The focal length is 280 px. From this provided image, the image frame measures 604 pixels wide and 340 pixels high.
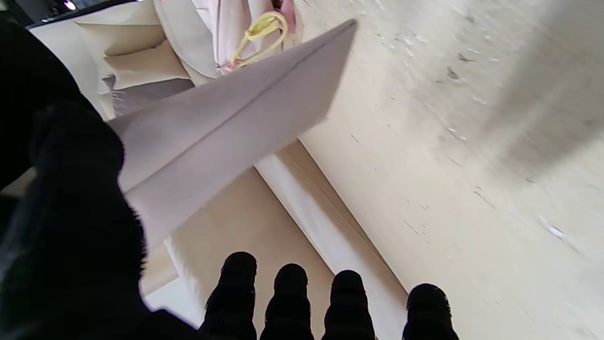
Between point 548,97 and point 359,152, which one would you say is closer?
point 548,97

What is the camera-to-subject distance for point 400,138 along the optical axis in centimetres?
27.6

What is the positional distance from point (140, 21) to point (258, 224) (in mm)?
708

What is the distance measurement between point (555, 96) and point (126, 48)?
0.93 metres

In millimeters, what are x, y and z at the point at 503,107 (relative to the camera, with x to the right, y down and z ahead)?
(119, -36, 168)

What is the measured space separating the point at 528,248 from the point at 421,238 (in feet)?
0.45

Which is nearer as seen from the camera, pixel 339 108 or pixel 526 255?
pixel 526 255

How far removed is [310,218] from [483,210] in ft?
0.97

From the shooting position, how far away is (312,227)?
47.5cm

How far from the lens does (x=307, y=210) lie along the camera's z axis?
48.8cm

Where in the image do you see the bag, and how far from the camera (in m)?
(259,26), 0.357 m

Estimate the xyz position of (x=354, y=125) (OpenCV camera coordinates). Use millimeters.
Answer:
(66, -55, 356)

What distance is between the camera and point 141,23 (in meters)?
0.79

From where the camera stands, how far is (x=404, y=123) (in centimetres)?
26.1

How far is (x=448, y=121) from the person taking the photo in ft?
0.69

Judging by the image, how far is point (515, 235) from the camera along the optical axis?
0.656ft

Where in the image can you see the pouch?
(226, 129)

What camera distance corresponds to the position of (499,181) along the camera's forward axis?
7.60 inches

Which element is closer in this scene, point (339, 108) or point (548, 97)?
point (548, 97)
